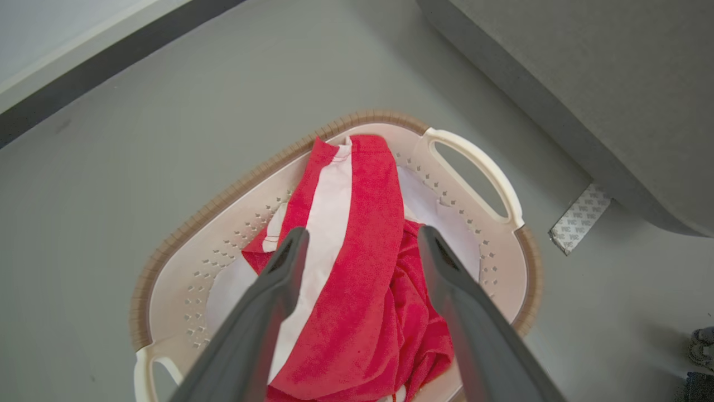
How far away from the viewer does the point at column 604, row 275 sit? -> 37.4 cm
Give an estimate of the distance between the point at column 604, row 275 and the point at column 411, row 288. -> 33.7 cm
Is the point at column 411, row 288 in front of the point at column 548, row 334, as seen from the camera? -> yes
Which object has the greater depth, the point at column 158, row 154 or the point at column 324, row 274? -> the point at column 158, row 154
